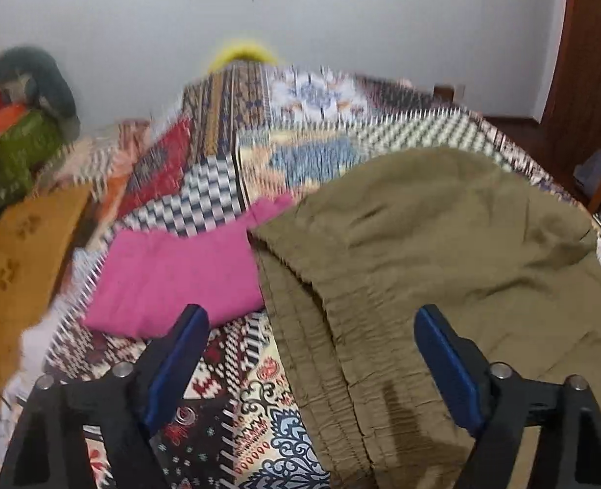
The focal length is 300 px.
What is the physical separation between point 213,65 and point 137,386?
1430 millimetres

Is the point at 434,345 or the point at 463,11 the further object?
the point at 463,11

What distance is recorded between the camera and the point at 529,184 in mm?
301

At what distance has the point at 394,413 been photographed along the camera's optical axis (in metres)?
0.152

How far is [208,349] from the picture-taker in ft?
0.768

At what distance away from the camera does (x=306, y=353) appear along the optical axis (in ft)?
0.638

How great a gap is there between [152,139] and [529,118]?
8.224 feet

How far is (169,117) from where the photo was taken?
1.825 feet

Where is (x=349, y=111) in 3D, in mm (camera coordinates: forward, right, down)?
(525, 92, -251)

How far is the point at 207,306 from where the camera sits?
26.1 cm

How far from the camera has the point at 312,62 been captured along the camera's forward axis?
1.247 meters

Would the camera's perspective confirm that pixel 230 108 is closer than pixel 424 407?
No

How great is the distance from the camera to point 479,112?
5.329ft

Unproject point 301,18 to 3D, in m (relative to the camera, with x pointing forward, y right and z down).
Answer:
(1.078, -0.003, -1.008)

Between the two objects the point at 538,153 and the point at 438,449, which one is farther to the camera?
the point at 538,153

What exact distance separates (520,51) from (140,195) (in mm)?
2247

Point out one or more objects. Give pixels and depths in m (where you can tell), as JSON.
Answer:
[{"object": "folded pink garment", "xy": [177, 275], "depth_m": 0.302}, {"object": "green bag", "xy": [10, 158]}, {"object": "patterned bedspread", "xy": [260, 427], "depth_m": 0.163}, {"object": "mustard cardboard box", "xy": [10, 280]}]

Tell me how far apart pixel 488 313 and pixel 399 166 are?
0.187 meters
